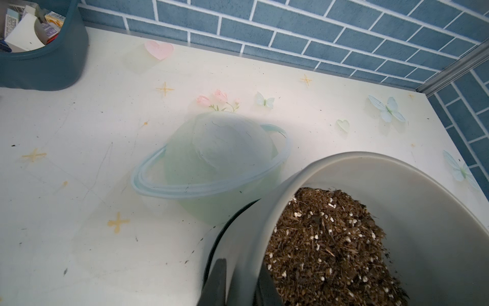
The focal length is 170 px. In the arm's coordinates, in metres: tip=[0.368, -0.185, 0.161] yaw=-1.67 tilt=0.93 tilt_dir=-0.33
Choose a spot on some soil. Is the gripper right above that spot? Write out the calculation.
Soil: at (325, 254)
Where the gripper would land: (206, 253)
Gap right in the picture ≈ 0.099 m
Gap up in the picture ≈ 0.001 m
Picture right, in the arm's axes = (cos(yaw), sin(yaw)) = (cos(-1.67), sin(-1.67)) = (-0.099, -0.995)
Picture up, in the arm's axes = (-sin(yaw), cos(yaw)) = (0.995, -0.099)
Move = gap right × picture right + gap up × picture up = 0.099 × (-0.099, -0.995) + 0.001 × (0.995, -0.099) = (-0.009, -0.099) m
New position = tip + move = (0.368, -0.185) + (-0.009, -0.099) = (0.359, -0.284) m
Length of the move = √((-0.009)² + (-0.099)²) = 0.099 m
Lined up (within 0.02 m)? 0.099 ≥ 0.02, so no
